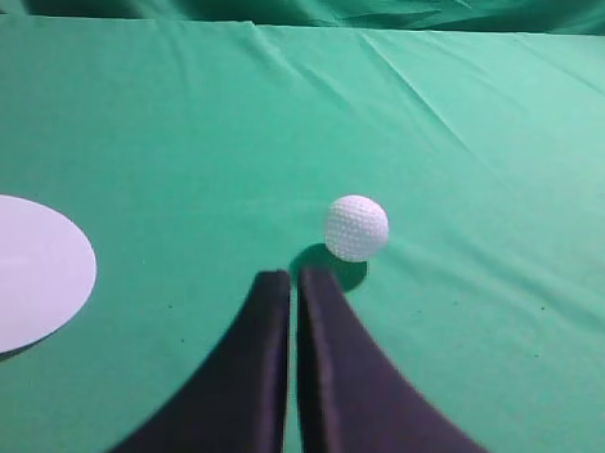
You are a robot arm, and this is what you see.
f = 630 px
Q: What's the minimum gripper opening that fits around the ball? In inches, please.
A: around 1.5 inches
